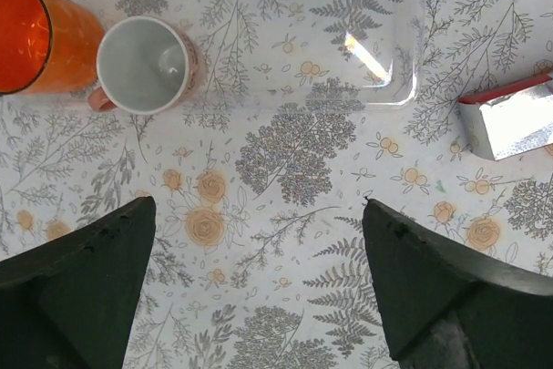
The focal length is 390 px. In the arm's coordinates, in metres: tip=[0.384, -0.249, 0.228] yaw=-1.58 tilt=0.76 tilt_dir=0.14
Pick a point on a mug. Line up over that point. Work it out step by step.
Mug: pixel (25, 35)
Spot straight below the gripper: (292, 146)
Gap right in the picture: about -0.245 m
Gap up in the picture: about 0.100 m
Picture right, in the arm's axes = (cos(yaw), sin(yaw)) = (cos(-1.58), sin(-1.58)) = (-0.009, -1.000)
Picture up, in the arm's axes = (-sin(yaw), cos(yaw)) = (1.000, -0.009)
Move = gap right * picture right + gap up * picture up = -0.245 * (-0.009, -1.000) + 0.100 * (1.000, -0.009) = (0.102, 0.244) m
New position = tip + move = (0.384, -0.249) + (0.102, 0.244) = (0.486, -0.005) m
Distance to move = sqrt(0.102^2 + 0.244^2) = 0.264 m
Lined up before moving (within 0.02 m)? 0.264 >= 0.02, so no
